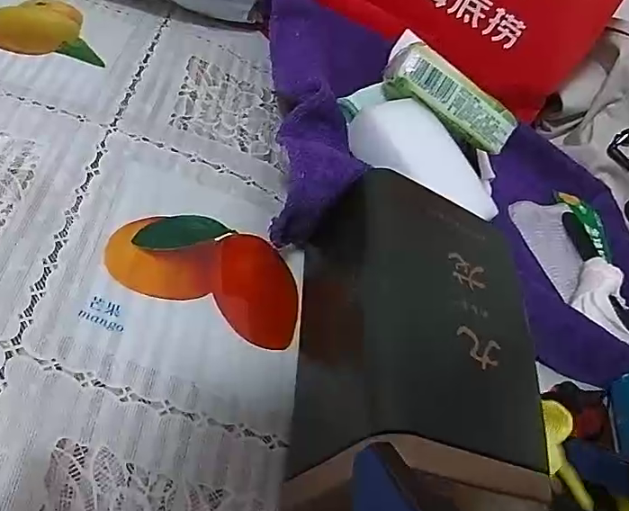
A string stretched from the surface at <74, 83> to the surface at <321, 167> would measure 13.4 centimeters.
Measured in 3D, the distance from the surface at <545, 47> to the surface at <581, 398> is 26.4 centimeters.
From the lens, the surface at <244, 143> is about 27.8 centimeters away.
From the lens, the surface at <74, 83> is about 24.7 centimeters away.
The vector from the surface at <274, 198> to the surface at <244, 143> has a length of 3.7 centimeters.
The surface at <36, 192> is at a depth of 19.7 centimeters.
